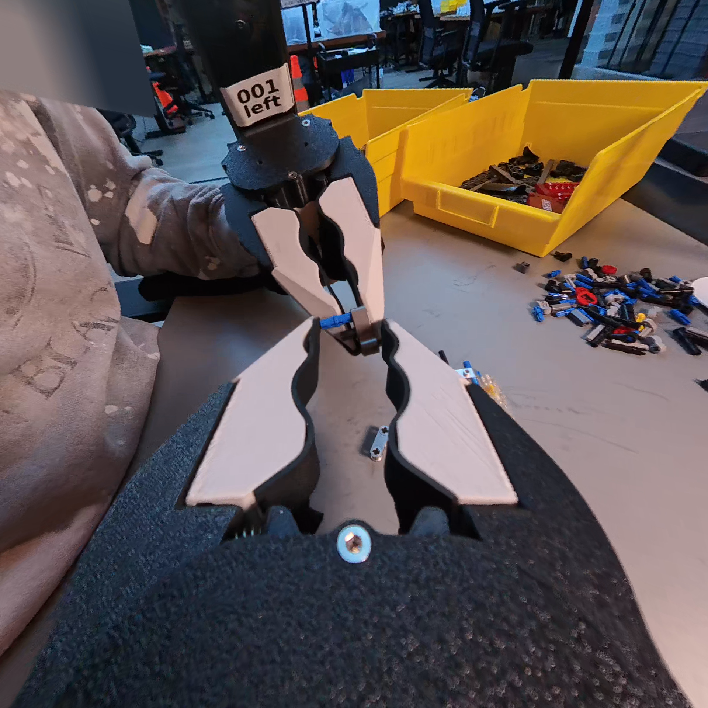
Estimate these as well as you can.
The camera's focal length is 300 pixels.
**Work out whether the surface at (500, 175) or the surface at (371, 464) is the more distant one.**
The surface at (500, 175).

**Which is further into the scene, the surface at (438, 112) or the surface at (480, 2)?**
The surface at (480, 2).

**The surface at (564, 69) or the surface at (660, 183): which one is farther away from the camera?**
The surface at (564, 69).

